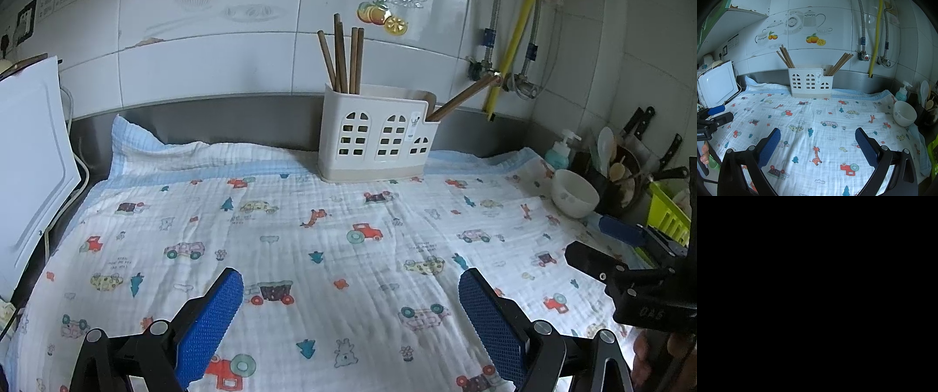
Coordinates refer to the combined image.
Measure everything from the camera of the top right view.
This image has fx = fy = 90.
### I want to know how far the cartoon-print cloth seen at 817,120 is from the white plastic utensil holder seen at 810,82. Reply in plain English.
Measured in 3D, the distance from the cartoon-print cloth seen at 817,120 to the white plastic utensil holder seen at 810,82 is 16.7 cm.

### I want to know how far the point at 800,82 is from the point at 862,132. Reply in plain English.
Measured in 3D, the distance from the point at 800,82 to the point at 862,132 is 34.4 cm.

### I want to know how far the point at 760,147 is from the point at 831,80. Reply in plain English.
Measured in 3D, the distance from the point at 760,147 to the point at 831,80 is 36.3 cm.

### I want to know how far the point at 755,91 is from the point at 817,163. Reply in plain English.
Measured in 3D, the distance from the point at 755,91 to the point at 817,163 is 53.7 cm.

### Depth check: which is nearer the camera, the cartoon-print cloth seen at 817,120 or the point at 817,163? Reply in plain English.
The nearer to the camera, of the cartoon-print cloth seen at 817,120 and the point at 817,163, is the point at 817,163.

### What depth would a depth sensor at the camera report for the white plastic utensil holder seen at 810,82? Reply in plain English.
The white plastic utensil holder seen at 810,82 appears at a camera distance of 38.2 cm.

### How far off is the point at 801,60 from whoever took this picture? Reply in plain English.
The camera is separated from the point at 801,60 by 44.9 cm.

